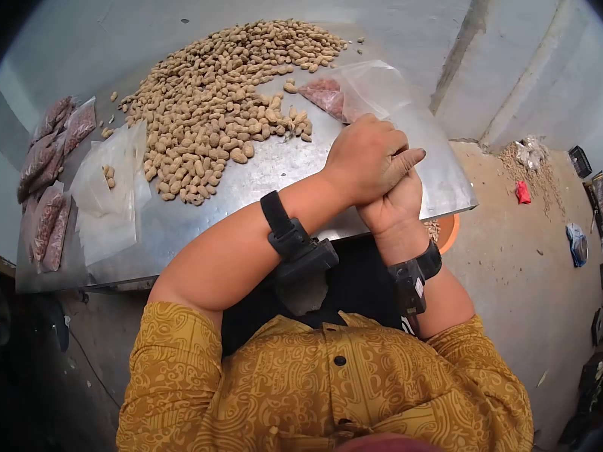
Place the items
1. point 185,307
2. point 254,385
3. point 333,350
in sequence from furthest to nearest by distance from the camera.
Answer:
point 333,350 → point 185,307 → point 254,385

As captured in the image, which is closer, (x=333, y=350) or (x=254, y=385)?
(x=254, y=385)

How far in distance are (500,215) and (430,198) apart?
5.151 feet

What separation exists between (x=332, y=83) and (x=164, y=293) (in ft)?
1.571

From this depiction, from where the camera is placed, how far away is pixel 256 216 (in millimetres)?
228

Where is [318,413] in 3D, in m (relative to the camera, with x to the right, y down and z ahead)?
(0.012, 0.157, 0.146)

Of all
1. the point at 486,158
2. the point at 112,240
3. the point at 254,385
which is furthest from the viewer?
the point at 486,158

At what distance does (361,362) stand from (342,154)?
0.218 meters

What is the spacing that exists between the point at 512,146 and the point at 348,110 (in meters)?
2.412

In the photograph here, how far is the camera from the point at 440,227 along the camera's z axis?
1079mm

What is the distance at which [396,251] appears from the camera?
0.246 metres

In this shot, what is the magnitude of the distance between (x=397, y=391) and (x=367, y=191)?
0.200 meters

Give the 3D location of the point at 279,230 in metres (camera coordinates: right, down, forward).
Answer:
(-0.022, 0.004, 0.224)

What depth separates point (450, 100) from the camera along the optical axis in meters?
1.036

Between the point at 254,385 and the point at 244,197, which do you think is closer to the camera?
the point at 254,385

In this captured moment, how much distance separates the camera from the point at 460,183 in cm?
36.9

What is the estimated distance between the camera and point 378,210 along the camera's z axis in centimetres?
25.1

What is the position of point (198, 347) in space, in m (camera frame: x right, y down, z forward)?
(-0.093, 0.108, 0.171)

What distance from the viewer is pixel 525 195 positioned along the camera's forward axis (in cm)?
130.9

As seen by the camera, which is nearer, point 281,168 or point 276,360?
point 276,360

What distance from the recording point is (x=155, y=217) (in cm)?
35.7

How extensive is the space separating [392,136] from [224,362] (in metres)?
0.314

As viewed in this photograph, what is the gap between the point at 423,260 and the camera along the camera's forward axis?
237mm
